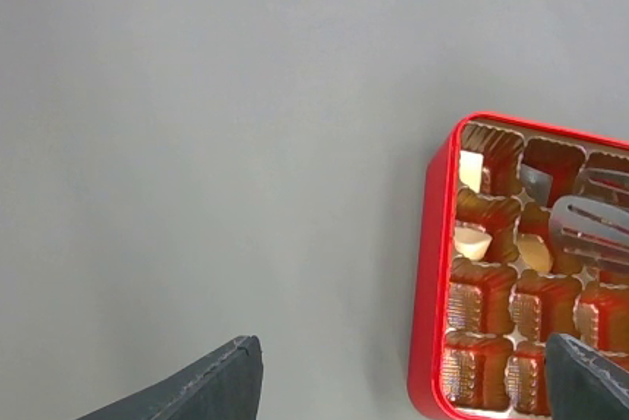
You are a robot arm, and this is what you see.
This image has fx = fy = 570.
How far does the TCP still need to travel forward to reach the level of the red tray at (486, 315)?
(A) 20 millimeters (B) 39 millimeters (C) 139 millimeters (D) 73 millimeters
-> (C) 139 millimeters
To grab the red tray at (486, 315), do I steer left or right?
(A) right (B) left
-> (A) right
